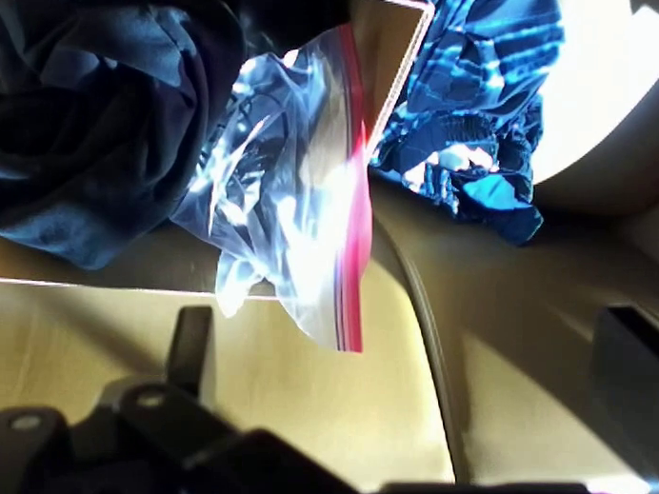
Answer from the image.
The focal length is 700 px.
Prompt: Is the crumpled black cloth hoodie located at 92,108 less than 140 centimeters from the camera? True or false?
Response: true

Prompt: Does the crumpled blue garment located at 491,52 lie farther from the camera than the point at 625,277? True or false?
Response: false

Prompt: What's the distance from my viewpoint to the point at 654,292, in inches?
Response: 45.6 inches

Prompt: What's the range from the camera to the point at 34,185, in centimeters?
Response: 56.6 centimeters

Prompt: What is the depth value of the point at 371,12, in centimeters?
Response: 56.3 centimeters

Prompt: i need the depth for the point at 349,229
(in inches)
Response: 22.5 inches

